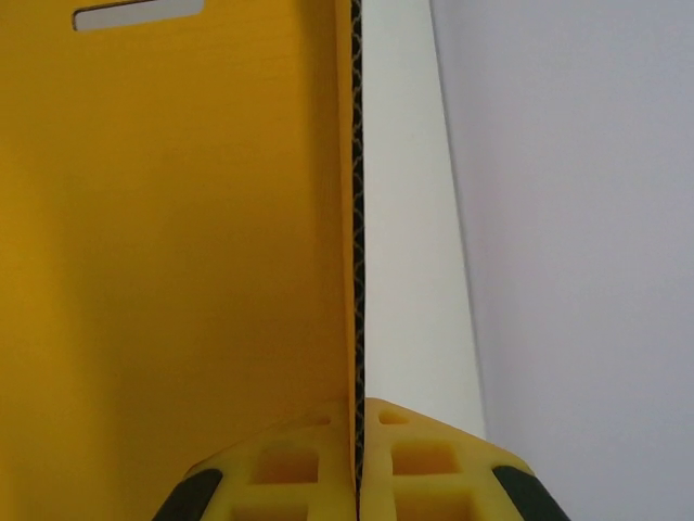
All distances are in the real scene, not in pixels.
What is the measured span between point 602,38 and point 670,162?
0.409 feet

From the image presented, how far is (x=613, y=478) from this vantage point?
1.476 ft

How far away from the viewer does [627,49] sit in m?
0.364

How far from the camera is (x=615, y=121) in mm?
380

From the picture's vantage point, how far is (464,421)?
46.7 centimetres

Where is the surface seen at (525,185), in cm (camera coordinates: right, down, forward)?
(18.3, -7.8, 44.0)

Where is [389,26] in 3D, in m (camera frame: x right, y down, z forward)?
(0.033, -0.193, 0.348)

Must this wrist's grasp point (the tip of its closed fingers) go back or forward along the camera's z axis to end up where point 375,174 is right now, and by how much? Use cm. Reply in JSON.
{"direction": "forward", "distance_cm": 23.2}

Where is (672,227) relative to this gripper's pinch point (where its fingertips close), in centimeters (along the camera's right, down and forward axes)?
(28.6, -6.4, 27.8)

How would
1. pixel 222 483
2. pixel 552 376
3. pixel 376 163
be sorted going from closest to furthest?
pixel 222 483, pixel 376 163, pixel 552 376

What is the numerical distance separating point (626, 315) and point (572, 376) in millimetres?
89

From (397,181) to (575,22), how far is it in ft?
0.740

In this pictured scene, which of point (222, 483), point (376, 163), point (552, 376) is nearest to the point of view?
point (222, 483)

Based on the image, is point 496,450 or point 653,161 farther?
point 653,161

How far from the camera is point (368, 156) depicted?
0.317m

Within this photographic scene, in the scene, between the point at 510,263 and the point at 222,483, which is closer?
the point at 222,483

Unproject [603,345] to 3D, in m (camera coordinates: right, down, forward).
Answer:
(0.258, 0.087, 0.426)

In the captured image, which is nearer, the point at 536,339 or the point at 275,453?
the point at 275,453

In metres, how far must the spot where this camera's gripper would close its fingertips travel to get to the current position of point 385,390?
0.248

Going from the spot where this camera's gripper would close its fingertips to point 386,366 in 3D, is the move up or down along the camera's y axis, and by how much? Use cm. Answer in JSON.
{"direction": "down", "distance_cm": 4.8}

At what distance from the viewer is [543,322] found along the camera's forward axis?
46.0 centimetres

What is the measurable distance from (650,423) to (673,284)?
0.473ft

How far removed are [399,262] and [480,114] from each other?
0.683ft

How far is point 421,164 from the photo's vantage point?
38.9cm

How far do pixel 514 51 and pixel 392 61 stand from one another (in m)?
0.150

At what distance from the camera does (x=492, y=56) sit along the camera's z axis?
1.405ft

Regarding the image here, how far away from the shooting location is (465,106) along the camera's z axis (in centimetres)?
45.7
